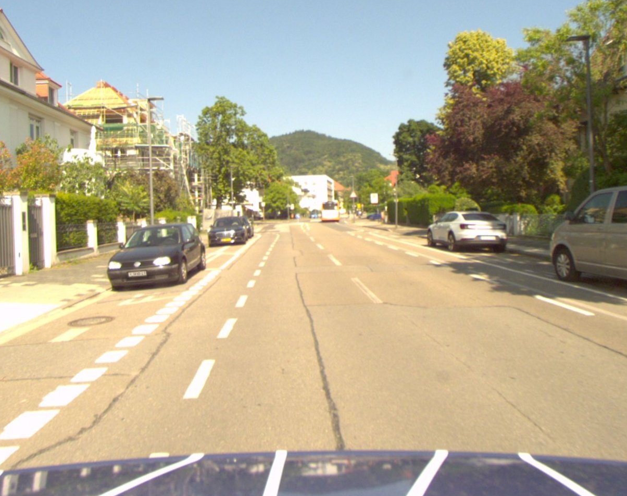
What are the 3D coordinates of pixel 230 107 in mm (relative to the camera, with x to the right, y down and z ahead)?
(-11264, -18524, 60774)

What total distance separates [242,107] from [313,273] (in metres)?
54.3

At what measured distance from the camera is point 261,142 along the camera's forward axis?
2505 inches

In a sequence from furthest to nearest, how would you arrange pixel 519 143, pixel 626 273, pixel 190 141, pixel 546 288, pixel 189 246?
pixel 190 141 → pixel 519 143 → pixel 189 246 → pixel 546 288 → pixel 626 273

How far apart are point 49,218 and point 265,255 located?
7.68 m

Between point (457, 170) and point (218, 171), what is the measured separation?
145 ft

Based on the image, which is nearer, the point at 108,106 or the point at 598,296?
the point at 598,296

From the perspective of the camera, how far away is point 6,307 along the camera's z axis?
29.8ft

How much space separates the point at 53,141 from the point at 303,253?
15659mm

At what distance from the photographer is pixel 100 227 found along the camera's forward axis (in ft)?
59.7

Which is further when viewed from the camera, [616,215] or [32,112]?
[32,112]

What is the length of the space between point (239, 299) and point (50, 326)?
3351mm

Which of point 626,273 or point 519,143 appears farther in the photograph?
point 519,143

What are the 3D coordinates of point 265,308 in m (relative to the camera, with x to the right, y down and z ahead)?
(-0.90, 1.05, 8.38)

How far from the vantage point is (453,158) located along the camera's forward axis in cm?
2676

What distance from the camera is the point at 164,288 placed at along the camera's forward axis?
37.4ft

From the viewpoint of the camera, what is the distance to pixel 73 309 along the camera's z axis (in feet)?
30.0

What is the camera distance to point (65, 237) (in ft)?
49.8

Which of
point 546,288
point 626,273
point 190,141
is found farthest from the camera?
point 190,141

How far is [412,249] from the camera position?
2056cm

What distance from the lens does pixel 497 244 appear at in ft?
54.1

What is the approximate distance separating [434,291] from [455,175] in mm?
17941

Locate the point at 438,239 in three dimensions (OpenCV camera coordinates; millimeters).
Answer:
(4767, -378, 19003)
